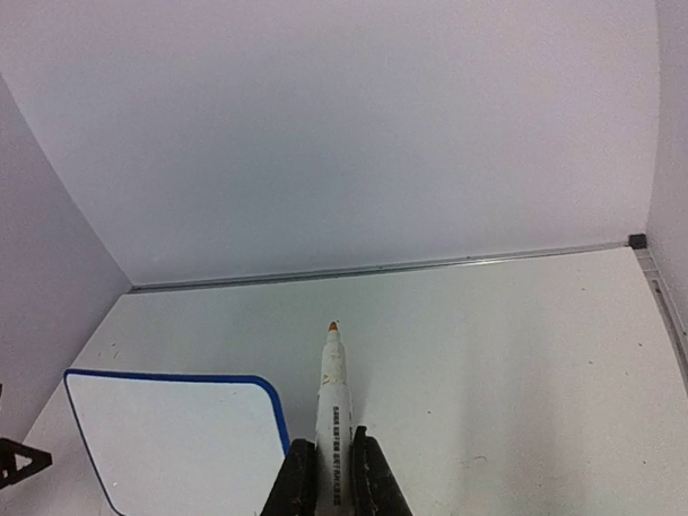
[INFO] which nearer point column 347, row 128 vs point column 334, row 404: point column 334, row 404
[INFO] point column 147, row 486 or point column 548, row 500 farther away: point column 147, row 486
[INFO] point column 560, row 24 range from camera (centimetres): 35.9
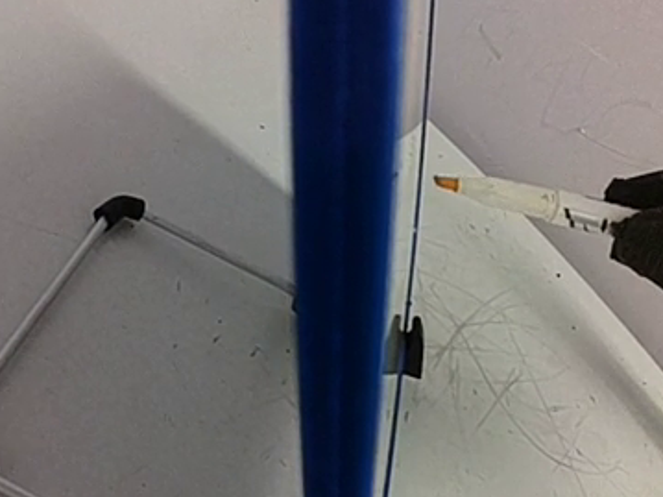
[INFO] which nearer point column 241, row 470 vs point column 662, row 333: point column 241, row 470
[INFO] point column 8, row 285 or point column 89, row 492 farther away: point column 8, row 285
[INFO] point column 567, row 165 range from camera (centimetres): 68.0
